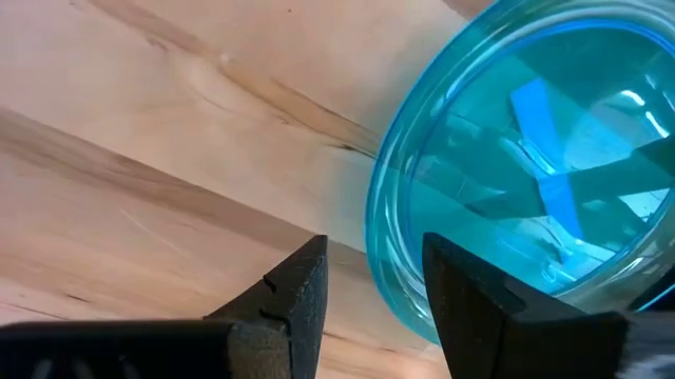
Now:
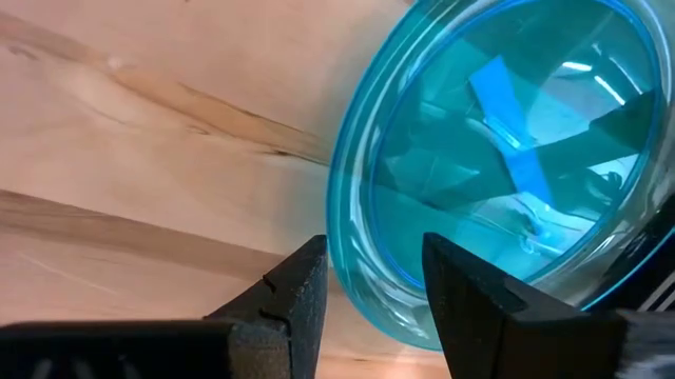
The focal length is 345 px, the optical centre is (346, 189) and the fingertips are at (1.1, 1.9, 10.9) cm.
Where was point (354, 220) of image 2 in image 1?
[387, 215]
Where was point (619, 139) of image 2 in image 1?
[655, 170]
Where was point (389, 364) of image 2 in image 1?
[411, 357]
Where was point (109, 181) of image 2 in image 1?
[201, 157]
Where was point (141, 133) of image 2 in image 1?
[234, 118]
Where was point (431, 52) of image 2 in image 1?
[481, 65]
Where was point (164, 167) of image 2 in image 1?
[246, 150]
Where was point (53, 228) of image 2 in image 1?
[150, 192]
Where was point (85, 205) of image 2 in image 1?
[179, 175]
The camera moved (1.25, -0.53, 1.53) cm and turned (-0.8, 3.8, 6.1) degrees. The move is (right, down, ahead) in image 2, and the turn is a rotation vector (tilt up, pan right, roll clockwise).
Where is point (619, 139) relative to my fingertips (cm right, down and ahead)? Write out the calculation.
In image 1: (655, 170)
Lens distortion: small
Without the rotation = (655, 170) rotated by (0.8, -3.8, -6.1) degrees = (613, 136)
Shift in x = 613 - 619 = -6 px, too small to triangulate
Depth by eye ~ 15.5 cm
Right of the camera ~ 12.5 cm
Down from the camera ~ -2.3 cm
Offset = (right, down, depth) - fingertips = (12.5, -2.3, 15.5) - (1.1, 1.9, 10.9) = (11.4, -4.2, 4.6) cm
Between the fingers? no
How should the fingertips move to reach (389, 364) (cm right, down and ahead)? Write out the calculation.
In image 1: (411, 357)
Lens distortion: small
Without the rotation = (411, 357) rotated by (0.8, -3.8, -6.1) degrees = (404, 343)
Shift in y = 343 - 364 = -21 px
Pixels from centre = 343 - 189 = 154 px
Depth = (focal length * move down - pixels from centre * move ahead) / shift = (345 * (-0.53) - 154 * 1.53) / (-21) = (-182.85 - 235.62) / (-21) = -418.47 / (-21) = 19.9 cm
Right of the camera ~ 2.5 cm
Down from the camera ~ 10.2 cm
Offset = (right, down, depth) - fingertips = (2.5, 10.2, 19.9) - (1.1, 1.9, 10.9) = (1.4, 8.3, 9.0) cm
Between the fingers? no
